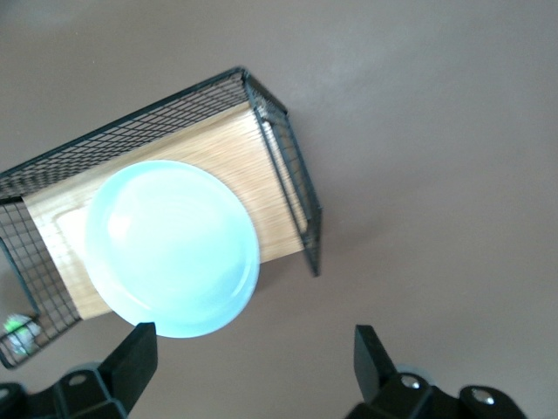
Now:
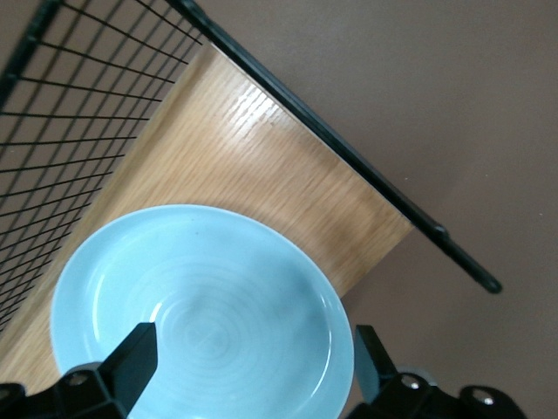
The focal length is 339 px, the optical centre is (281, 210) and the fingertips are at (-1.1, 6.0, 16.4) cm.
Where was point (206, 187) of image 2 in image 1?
[220, 168]
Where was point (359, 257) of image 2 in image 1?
[280, 247]
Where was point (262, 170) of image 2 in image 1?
[254, 176]
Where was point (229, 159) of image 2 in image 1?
[240, 160]
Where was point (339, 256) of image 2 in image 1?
[271, 240]
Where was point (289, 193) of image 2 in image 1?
[261, 194]
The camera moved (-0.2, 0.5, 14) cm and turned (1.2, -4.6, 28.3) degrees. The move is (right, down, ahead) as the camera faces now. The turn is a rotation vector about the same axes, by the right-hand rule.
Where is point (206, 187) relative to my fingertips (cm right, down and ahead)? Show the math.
Match in image 1: (220, 168)
Lens distortion: small
With the camera's turn undone = (220, 168) rotated by (-1.2, 4.6, -28.3) degrees = (236, 202)
Shift in x = 236 - 206 = 30 px
Pixels from centre = 236 - 281 = -45 px
Depth = (focal length * move right - pixels from centre * move ahead) / shift = (339 * (-0.2) - (-45) * 14) / 30 = (-67.8 - (-630)) / 30 = 562.2 / 30 = 18.7 cm
Right of the camera = (x - centre x) * depth / focal length = (206 - 281) * 18.7 / 339 = -4.1 cm
Down from the camera = (y - centre y) * depth / focal length = (187 - 210) * 18.7 / 339 = -1.3 cm
Offset = (right, down, depth) - fingertips = (-4.1, -1.3, 18.7) - (-1.1, 6.0, 16.4) = (-3.0, -7.3, 2.3) cm
Between the fingers? no
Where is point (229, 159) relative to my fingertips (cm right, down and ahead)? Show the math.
Match in image 1: (240, 160)
Lens distortion: small
With the camera's turn undone = (240, 160) rotated by (-1.2, 4.6, -28.3) degrees = (250, 186)
Shift in y = 186 - 159 = 27 px
Pixels from centre = 186 - 210 = -24 px
Depth = (focal length * move down - pixels from centre * move ahead) / shift = (339 * 0.5 - (-24) * 14) / 27 = (169.5 - (-336)) / 27 = 505.5 / 27 = 18.7 cm
Right of the camera = (x - centre x) * depth / focal length = (229 - 281) * 18.7 / 339 = -2.9 cm
Down from the camera = (y - centre y) * depth / focal length = (159 - 210) * 18.7 / 339 = -2.8 cm
Offset = (right, down, depth) - fingertips = (-2.9, -2.8, 18.7) - (-1.1, 6.0, 16.4) = (-1.8, -8.8, 2.3) cm
Between the fingers? no
